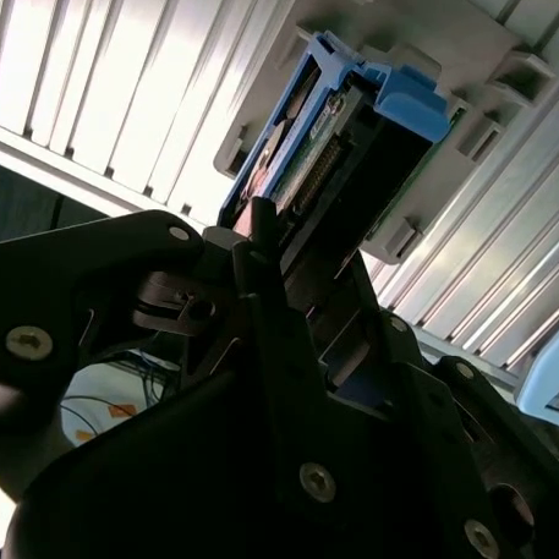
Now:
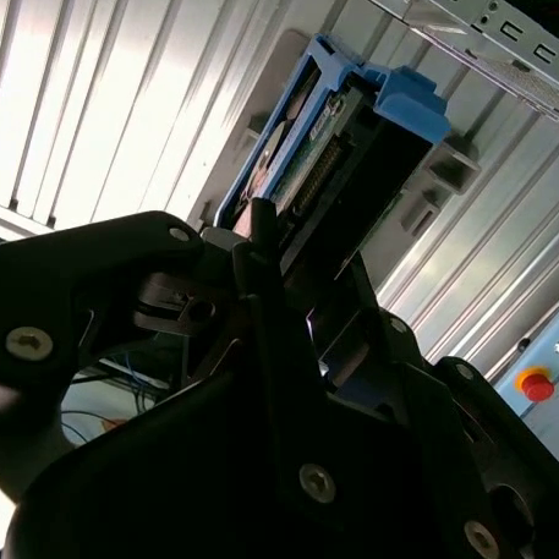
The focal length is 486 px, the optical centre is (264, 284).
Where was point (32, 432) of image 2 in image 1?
on the gripper
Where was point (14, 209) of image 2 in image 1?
[28, 137]
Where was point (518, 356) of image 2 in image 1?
out of view
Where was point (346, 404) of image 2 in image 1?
on the gripper
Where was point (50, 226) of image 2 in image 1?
[68, 158]
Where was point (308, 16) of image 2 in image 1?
out of view
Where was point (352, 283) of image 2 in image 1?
on the gripper
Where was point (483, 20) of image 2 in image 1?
out of view
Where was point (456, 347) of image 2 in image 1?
[510, 297]
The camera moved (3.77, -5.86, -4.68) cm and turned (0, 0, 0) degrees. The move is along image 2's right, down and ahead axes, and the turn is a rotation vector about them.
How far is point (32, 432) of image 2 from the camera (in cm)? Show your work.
Match in image 1: it moves with the camera, so can't triangulate
Depth ≈ 7.0 cm
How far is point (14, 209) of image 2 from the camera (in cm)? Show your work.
Match in image 1: (28, 137)
Lens distortion: small
With the camera's turn undone = (28, 137) rotated by (0, 0, 0) degrees = (28, 137)
Parallax in y = 137 − 209 = -72 px
Pixels from centre = 137 − 284 = -147 px
Depth = (focal length × move down − pixels from centre × move ahead) ÷ parallax = (486 × (-5.86) − (-147) × (-4.68)) ÷ (-72) = (-2847.96 − 687.96) ÷ (-72) = -3535.92 ÷ (-72) = 49.1 cm
